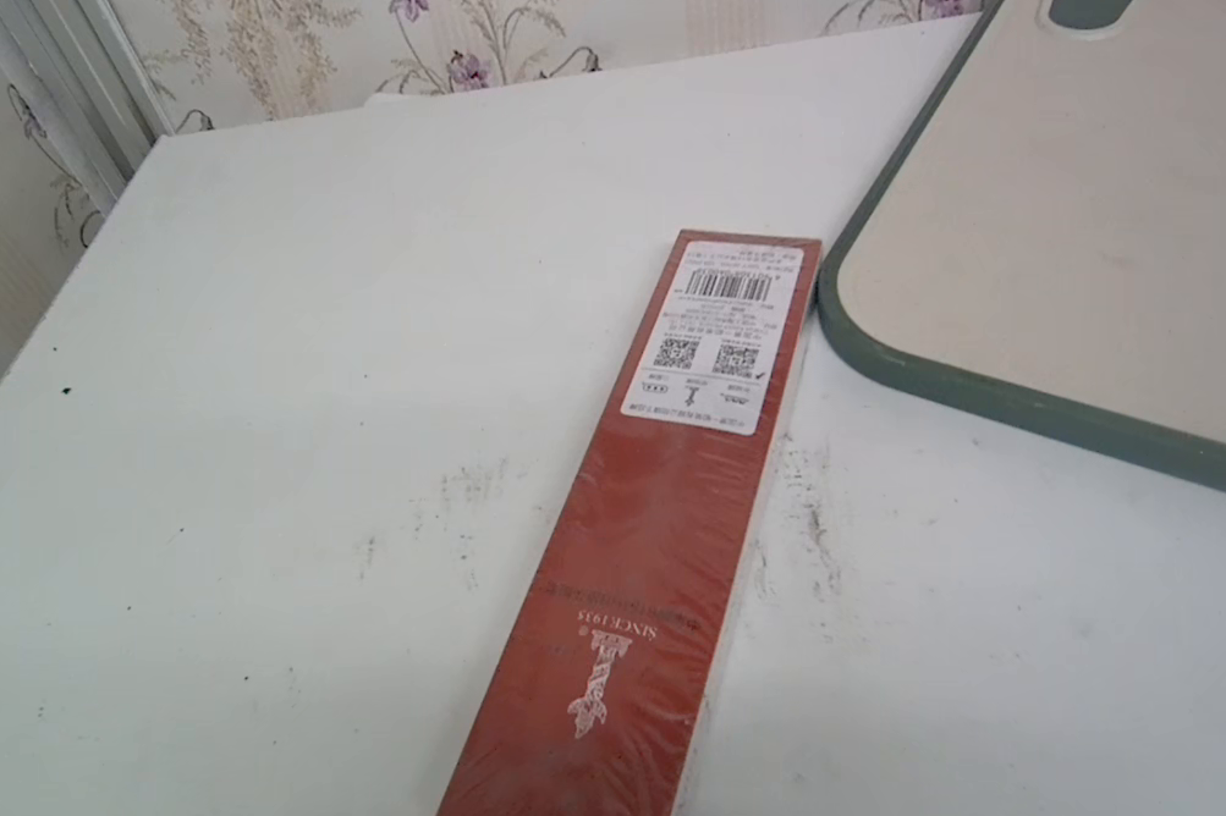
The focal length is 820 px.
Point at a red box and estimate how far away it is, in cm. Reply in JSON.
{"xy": [570, 777], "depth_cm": 17.7}
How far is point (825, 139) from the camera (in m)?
0.33
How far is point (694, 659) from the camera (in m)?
0.19
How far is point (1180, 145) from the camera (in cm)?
28.1
